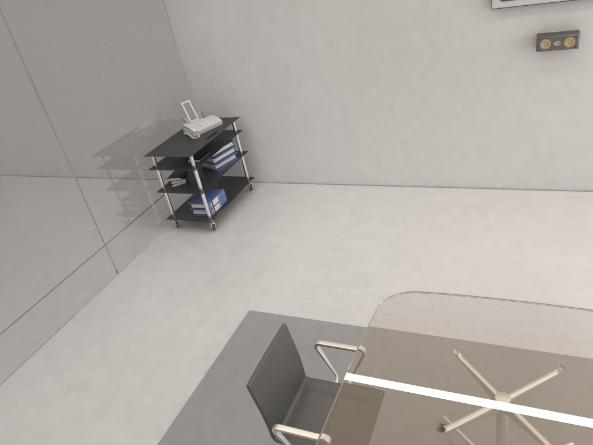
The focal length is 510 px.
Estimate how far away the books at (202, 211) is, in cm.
538.7
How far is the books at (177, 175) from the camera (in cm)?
526.5
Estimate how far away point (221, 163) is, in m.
5.497
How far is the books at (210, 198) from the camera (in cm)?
535.1
